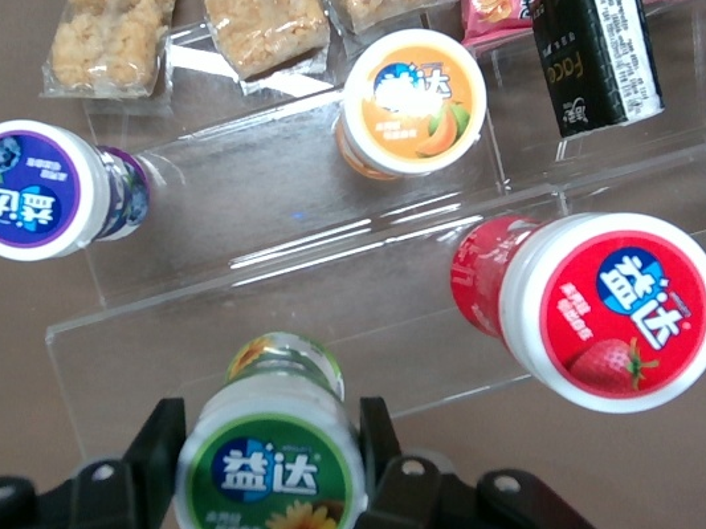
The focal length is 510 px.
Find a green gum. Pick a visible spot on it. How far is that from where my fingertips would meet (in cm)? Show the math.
Where the fingertips would meet: at (275, 417), depth ~ 15.5 cm
Green gum: at (268, 473), depth ~ 13.2 cm
Forward = object depth - fingertip depth = 13.2 - 15.5 = -2.3 cm
Right of the fingertips ~ -0.1 cm
Down from the fingertips ~ 0.7 cm
Distance = sqrt(forward**2 + right**2 + down**2) = sqrt((-2.3)**2 + (-0.1)**2 + 0.7**2) = 2.4 cm
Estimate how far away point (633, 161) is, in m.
0.361
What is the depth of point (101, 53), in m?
0.308
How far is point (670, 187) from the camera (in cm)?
36.2
